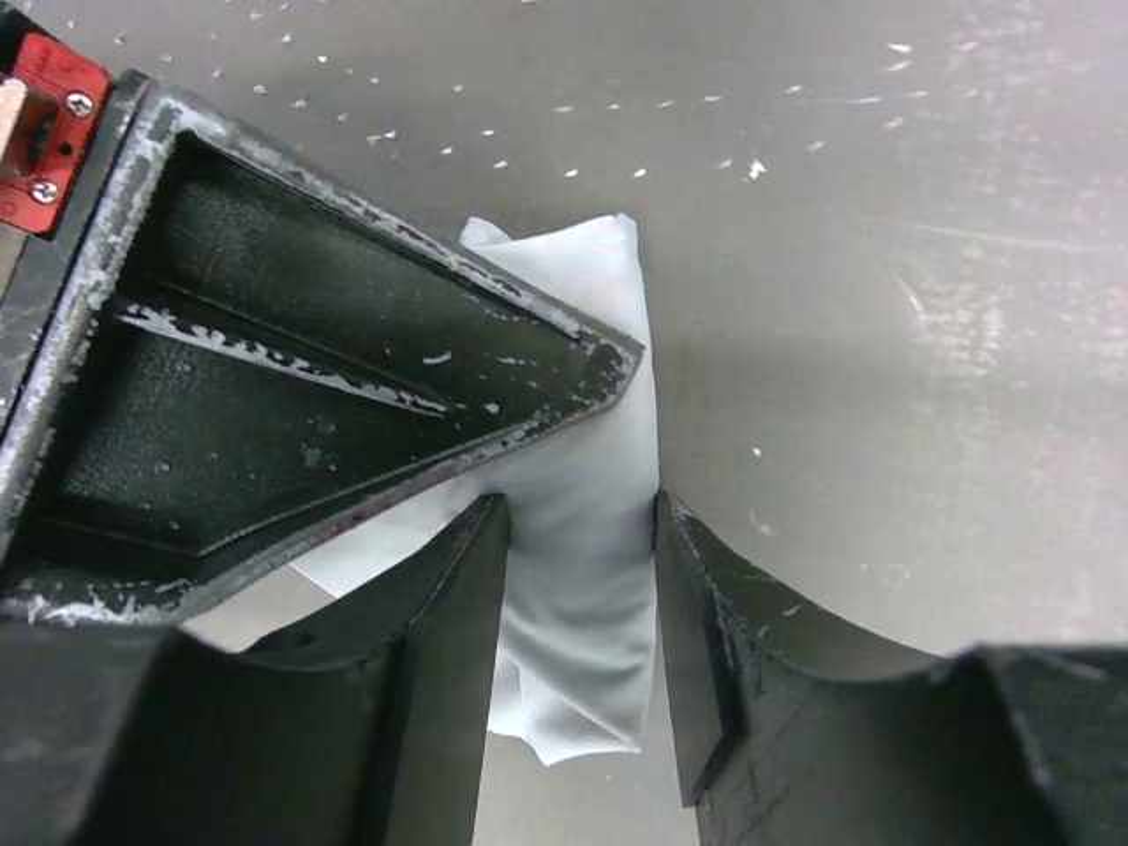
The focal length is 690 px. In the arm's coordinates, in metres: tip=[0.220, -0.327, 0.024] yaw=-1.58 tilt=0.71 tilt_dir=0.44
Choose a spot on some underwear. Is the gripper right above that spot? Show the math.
Underwear: at (584, 615)
Going straight down, the gripper lands at: (577, 512)
Error right in the picture ~ 0.002 m
Error up in the picture ~ -0.023 m
Picture right, in the arm's axes = (cos(yaw), sin(yaw)) = (cos(-1.58), sin(-1.58)) = (-0.009, -1.000)
Picture up, in the arm's axes = (-sin(yaw), cos(yaw)) = (1.000, -0.009)
Move = error right * picture right + error up * picture up = 0.002 * (-0.009, -1.000) + (-0.023) * (1.000, -0.009) = (-0.023, -0.002) m
Target = tip + move = (0.220, -0.327) + (-0.023, -0.002) = (0.197, -0.329) m
Distance to move = sqrt((-0.023)**2 + (-0.002)**2) = 0.023 m
Lined up (within 0.02 m)? 0.023 >= 0.02, so no
